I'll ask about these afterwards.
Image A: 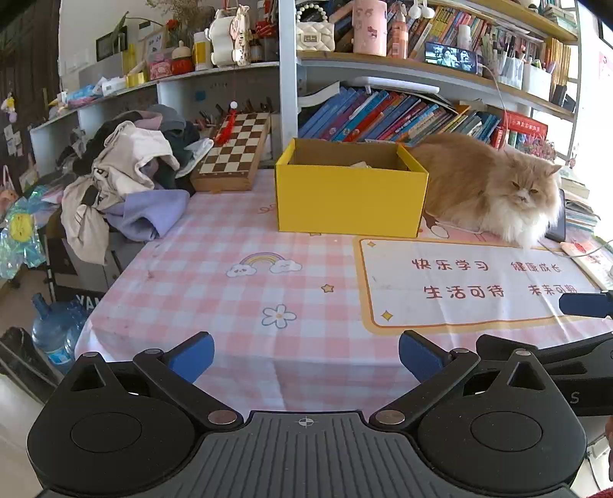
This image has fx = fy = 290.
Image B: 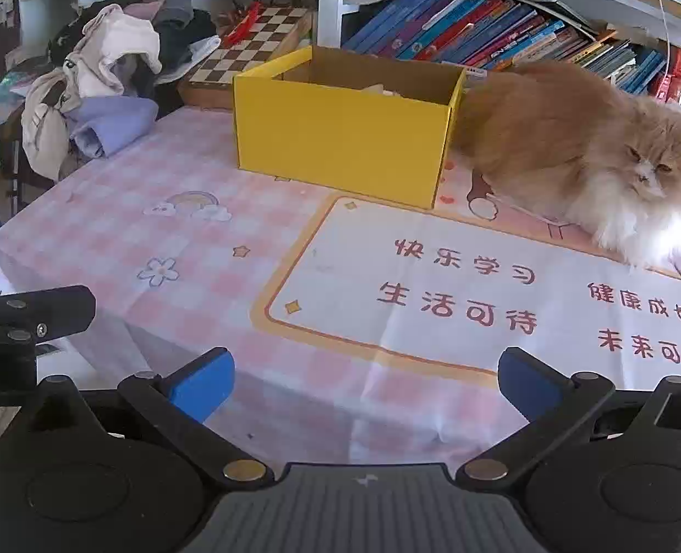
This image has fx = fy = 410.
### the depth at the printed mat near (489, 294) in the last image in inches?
Approx. 13 in.

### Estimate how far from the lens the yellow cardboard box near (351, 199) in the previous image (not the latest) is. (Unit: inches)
Approx. 17 in.

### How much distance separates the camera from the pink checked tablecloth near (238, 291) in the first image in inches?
Approx. 14 in.

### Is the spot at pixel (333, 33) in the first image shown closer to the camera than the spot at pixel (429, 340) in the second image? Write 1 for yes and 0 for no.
0

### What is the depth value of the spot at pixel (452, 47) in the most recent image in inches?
Approx. 26 in.

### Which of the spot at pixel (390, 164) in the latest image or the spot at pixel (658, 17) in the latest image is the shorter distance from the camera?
The spot at pixel (390, 164) in the latest image.

